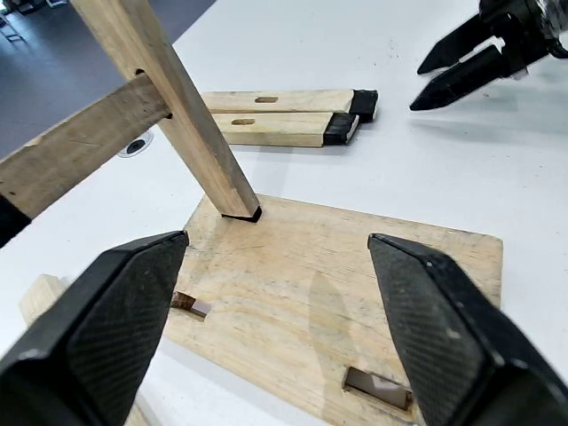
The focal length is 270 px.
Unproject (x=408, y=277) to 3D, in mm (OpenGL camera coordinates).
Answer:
(33, -13, -71)

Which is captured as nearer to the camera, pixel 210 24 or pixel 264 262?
pixel 264 262

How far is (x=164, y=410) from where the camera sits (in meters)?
0.189

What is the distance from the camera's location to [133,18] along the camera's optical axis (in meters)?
0.136

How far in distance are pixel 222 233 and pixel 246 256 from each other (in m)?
0.036

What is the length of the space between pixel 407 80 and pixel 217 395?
14.82 inches

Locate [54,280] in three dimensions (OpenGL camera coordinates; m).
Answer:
(-0.235, -0.054, -0.273)

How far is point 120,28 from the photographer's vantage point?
0.460ft

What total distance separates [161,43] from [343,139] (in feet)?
0.601

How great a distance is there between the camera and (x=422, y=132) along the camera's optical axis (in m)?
0.275

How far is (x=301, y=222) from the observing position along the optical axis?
22.0 cm

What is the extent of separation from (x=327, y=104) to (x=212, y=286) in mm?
228

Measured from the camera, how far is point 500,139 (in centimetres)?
24.9

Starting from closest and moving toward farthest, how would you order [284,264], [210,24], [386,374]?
[386,374] → [284,264] → [210,24]

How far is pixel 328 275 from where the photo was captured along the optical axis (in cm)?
18.6

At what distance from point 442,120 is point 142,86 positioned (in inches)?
10.81

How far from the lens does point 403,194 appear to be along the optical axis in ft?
0.792

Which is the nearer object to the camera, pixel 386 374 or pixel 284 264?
pixel 386 374

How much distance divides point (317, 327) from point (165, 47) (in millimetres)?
187

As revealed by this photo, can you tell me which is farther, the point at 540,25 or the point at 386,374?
the point at 540,25

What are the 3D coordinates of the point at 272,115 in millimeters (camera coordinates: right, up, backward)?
(-15, 133, -319)

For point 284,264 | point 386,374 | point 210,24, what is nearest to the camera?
point 386,374

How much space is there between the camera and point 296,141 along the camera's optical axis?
11.63 inches
